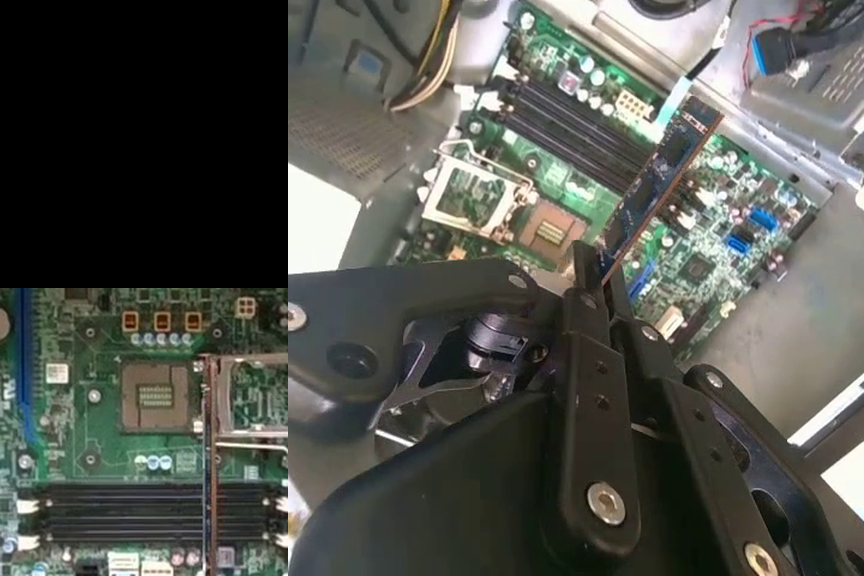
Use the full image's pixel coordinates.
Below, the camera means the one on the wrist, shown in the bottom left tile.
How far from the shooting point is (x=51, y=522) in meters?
0.346

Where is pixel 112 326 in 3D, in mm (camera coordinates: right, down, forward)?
(-18, -62, 345)

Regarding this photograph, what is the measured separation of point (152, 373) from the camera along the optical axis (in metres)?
0.344

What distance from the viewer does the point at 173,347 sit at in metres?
0.344

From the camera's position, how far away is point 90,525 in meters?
0.346

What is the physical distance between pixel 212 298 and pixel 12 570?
0.202 m

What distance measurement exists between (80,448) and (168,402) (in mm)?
60

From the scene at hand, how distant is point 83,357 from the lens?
34.6cm

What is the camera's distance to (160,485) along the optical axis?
1.129 feet

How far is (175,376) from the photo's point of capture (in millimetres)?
342

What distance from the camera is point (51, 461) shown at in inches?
13.76

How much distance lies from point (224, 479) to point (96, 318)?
12.2cm

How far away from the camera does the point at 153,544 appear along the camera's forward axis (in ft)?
1.135

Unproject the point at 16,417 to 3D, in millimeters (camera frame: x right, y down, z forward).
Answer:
(-75, -8, 349)

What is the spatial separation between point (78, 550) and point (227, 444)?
109 millimetres

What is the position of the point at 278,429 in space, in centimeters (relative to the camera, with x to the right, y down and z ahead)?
(7.6, -0.1, 32.6)
